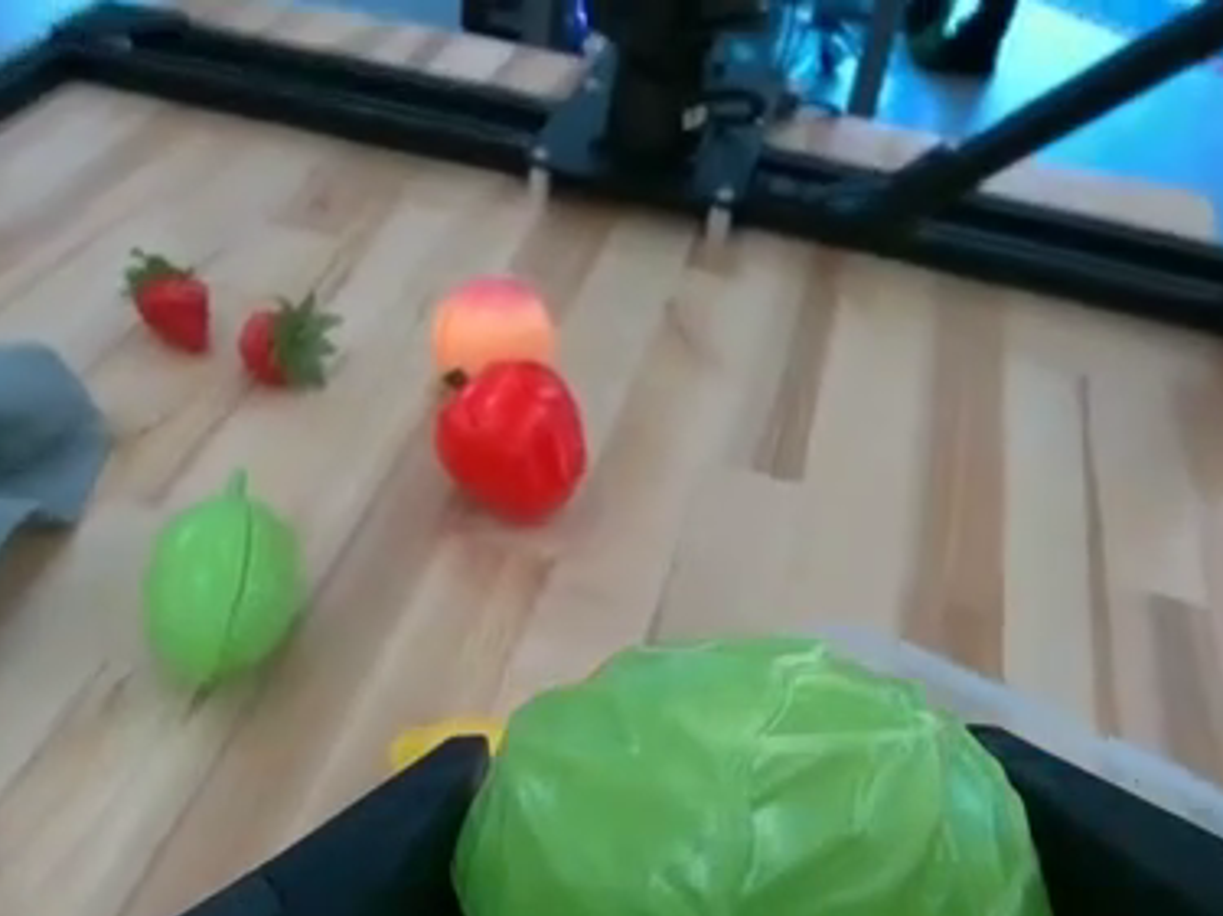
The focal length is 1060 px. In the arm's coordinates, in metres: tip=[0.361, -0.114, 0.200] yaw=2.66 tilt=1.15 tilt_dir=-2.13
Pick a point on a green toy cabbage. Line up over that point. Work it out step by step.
Green toy cabbage: pixel (751, 878)
Going straight down, the gripper lands: below the picture
Error right in the picture ≈ -0.006 m
Error up in the picture ≈ -0.028 m (as if seen from straight overhead; perspective puts the point's pixel above the landing spot)
Picture right, in the arm's axes = (cos(yaw), sin(yaw)) = (cos(2.66), sin(2.66)) = (-0.886, 0.463)
Picture up, in the arm's axes = (-sin(yaw), cos(yaw)) = (-0.463, -0.886)
Move = error right * picture right + error up * picture up = -0.006 * (-0.886, 0.463) + (-0.028) * (-0.463, -0.886) = (0.018, 0.022) m
Target = tip + move = (0.361, -0.114) + (0.018, 0.022) = (0.379, -0.092) m
Length of the move = sqrt(0.018^2 + 0.022^2) = 0.028 m
Already lined up (within 0.02 m)? 0.028 >= 0.02, so no
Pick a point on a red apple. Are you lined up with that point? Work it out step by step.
Red apple: pixel (516, 438)
Going straight down, the gripper lands: below the picture
Error right in the picture ≈ -0.027 m
Error up in the picture ≈ 0.261 m
Picture right, in the arm's axes = (cos(yaw), sin(yaw)) = (cos(2.66), sin(2.66)) = (-0.886, 0.463)
Picture up, in the arm's axes = (-sin(yaw), cos(yaw)) = (-0.463, -0.886)
Move = error right * picture right + error up * picture up = -0.027 * (-0.886, 0.463) + 0.261 * (-0.463, -0.886) = (-0.097, -0.244) m
Target = tip + move = (0.361, -0.114) + (-0.097, -0.244) = (0.264, -0.358) m
Length of the move = sqrt((-0.097)^2 + (-0.244)^2) = 0.263 m
Lined up (within 0.02 m)? 0.263 >= 0.02, so no
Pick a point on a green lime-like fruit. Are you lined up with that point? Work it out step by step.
Green lime-like fruit: pixel (223, 585)
Going straight down, the gripper lands: below the picture
Error right in the picture ≈ -0.114 m
Error up in the picture ≈ 0.177 m
Picture right, in the arm's axes = (cos(yaw), sin(yaw)) = (cos(2.66), sin(2.66)) = (-0.886, 0.463)
Picture up, in the arm's axes = (-sin(yaw), cos(yaw)) = (-0.463, -0.886)
Move = error right * picture right + error up * picture up = -0.114 * (-0.886, 0.463) + 0.177 * (-0.463, -0.886) = (0.019, -0.210) m
Target = tip + move = (0.361, -0.114) + (0.019, -0.210) = (0.380, -0.324) m
Length of the move = sqrt(0.019^2 + (-0.210)^2) = 0.211 m
Lined up (within 0.02 m)? 0.211 >= 0.02, so no
